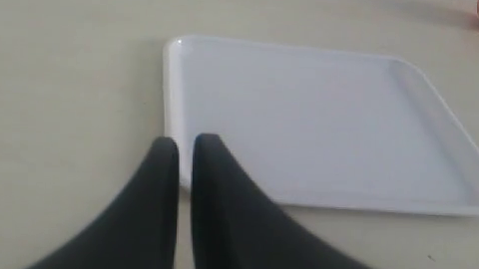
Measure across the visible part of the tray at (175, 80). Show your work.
Actual span: about 26.8 cm
Opposite edges: (163, 111), (476, 145)
Apparent span = sqrt((476 - 163)^2 + (145 - 111)^2) = 315 px
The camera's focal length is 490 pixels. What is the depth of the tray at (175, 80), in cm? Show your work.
Distance = focal length * actual span / apparent span = 490 * 26.8 / 315 = 41.7 cm
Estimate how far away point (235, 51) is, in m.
0.487
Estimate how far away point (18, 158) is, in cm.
33.5
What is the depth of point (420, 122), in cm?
44.4
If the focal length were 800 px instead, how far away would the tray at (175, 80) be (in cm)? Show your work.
Distance = focal length * actual span / apparent span = 800 * 26.8 / 315 = 68.1 cm
